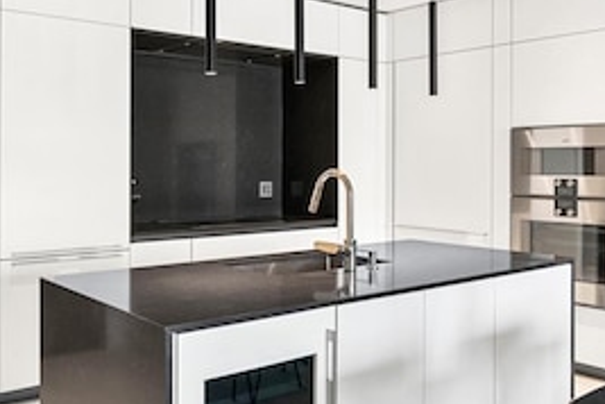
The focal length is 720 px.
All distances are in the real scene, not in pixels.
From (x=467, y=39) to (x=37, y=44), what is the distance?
300 cm

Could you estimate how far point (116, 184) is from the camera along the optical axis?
415 centimetres

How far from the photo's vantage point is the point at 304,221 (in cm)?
531

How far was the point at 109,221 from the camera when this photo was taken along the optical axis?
4.13 m

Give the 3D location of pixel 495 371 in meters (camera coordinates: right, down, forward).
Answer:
(0.74, 0.66, 2.94)

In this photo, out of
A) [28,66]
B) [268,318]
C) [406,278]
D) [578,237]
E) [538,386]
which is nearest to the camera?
[268,318]

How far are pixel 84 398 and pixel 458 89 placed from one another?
151 inches

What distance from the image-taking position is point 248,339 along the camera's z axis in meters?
2.04

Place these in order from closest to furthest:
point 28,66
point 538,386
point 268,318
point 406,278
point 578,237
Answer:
point 268,318 → point 406,278 → point 538,386 → point 28,66 → point 578,237

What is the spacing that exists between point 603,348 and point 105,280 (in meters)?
3.40

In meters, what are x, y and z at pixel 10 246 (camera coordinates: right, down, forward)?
(-1.59, 0.24, 3.74)

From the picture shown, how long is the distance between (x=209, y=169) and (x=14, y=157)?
1651 mm

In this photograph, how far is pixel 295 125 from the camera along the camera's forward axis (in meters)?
5.70

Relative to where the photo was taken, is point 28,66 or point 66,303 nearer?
point 66,303

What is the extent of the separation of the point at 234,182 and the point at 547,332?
2.71 m

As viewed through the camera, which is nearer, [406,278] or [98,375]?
[98,375]

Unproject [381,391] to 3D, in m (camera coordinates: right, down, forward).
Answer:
(0.25, 0.62, 2.44)

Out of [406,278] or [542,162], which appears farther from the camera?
[542,162]

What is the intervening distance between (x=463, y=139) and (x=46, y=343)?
3618mm

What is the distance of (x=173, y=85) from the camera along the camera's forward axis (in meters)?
4.84

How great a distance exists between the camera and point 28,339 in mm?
3851

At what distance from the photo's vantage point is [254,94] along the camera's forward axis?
546cm

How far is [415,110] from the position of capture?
5.60 meters
